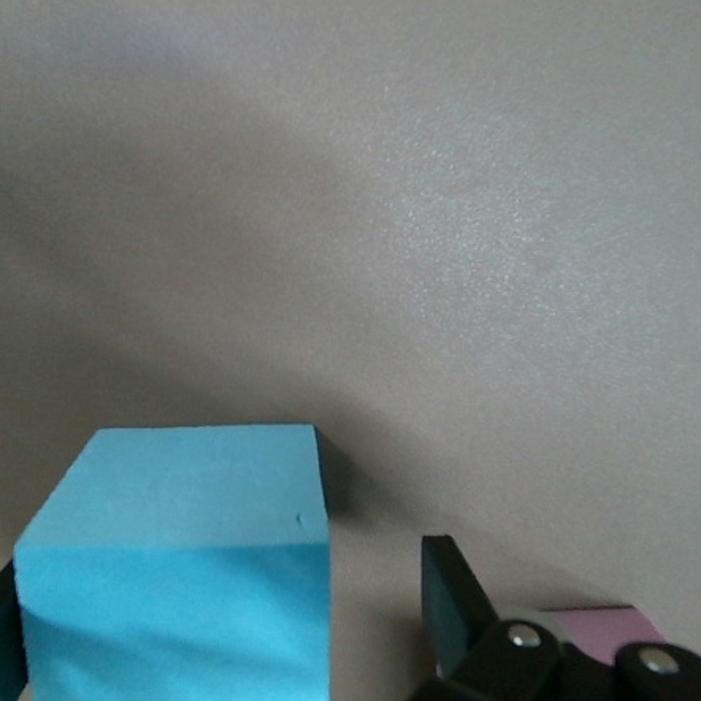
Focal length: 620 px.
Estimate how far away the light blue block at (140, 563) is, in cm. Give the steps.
True size ≈ 5.9 cm
Edges: (15, 563), (329, 563)
Size in pixels = 329 - 15 = 314 px
Depth = focal length · true size / size in pixels = 620 · 5.9 / 314 = 11.6 cm
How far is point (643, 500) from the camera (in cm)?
17.6
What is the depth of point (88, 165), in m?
0.157
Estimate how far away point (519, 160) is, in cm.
15.6
